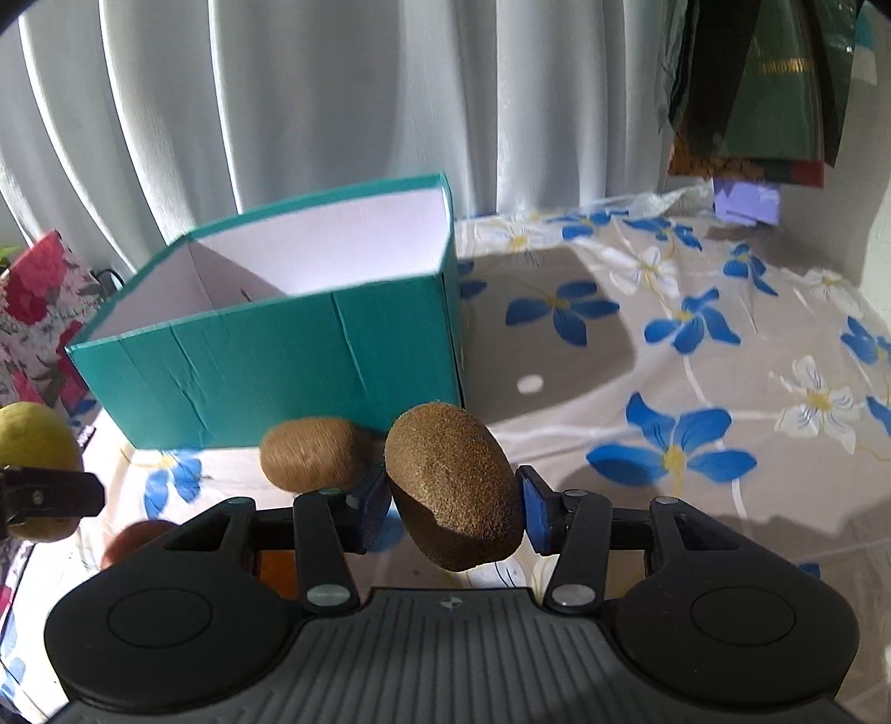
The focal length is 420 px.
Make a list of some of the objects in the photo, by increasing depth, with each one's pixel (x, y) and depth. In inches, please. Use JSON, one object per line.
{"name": "teal box", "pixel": [343, 302], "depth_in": 7.6}
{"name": "purple plastic object", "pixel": [747, 203], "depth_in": 12.4}

